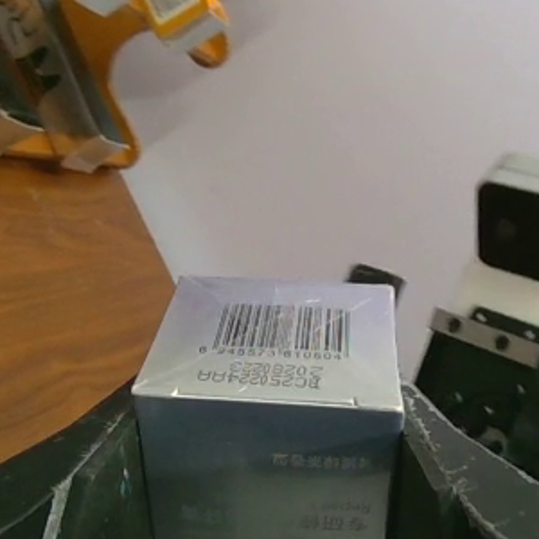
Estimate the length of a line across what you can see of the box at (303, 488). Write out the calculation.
Physical size ≈ 4.1 cm
Edges: (150, 488), (388, 488)
Apparent size = 388 - 150 = 238 px
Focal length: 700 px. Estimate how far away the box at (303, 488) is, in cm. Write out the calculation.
Distance = focal length · physical size / apparent size = 700 · 4.1 / 238 = 12.1 cm
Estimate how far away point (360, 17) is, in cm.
75.4
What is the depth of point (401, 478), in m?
0.11
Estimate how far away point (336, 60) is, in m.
0.76
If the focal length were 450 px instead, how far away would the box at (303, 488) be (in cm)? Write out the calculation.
Distance = focal length · physical size / apparent size = 450 · 4.1 / 238 = 7.8 cm
